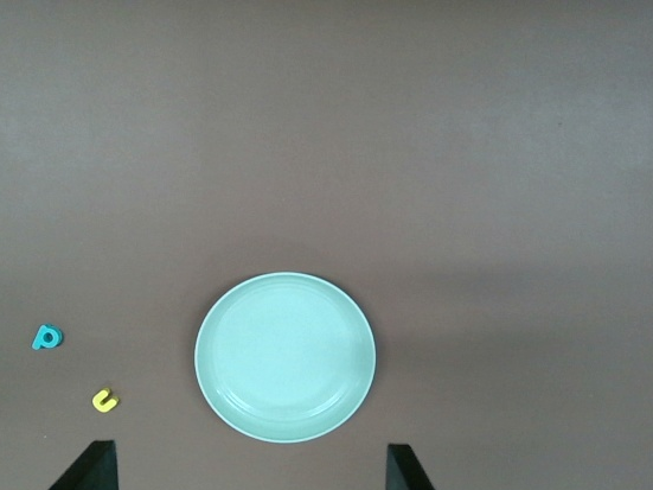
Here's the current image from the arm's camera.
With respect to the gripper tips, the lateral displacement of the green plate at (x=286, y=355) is 1.4cm right.
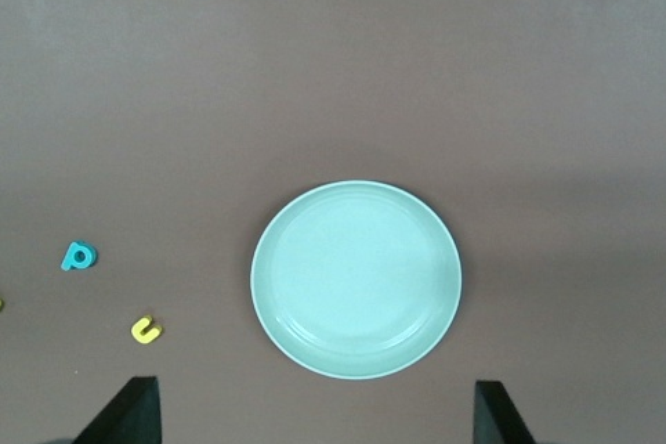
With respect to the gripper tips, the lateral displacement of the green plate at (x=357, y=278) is 1.4cm right.
